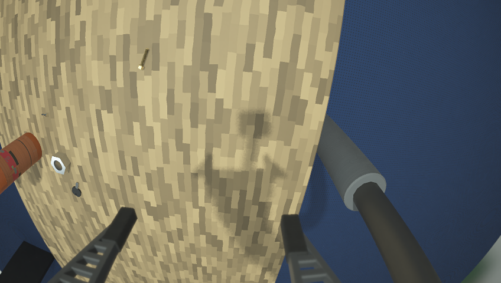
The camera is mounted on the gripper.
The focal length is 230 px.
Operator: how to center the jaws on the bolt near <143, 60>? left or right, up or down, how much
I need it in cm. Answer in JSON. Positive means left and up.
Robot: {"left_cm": 12.8, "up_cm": 5.9}
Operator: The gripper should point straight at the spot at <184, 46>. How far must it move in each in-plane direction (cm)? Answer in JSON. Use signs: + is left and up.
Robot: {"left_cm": 6.6, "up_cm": 7.3}
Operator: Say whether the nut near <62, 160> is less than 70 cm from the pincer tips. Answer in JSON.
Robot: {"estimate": true}
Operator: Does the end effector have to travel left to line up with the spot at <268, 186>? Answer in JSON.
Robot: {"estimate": false}
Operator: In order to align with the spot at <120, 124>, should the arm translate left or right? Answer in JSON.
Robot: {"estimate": "left"}
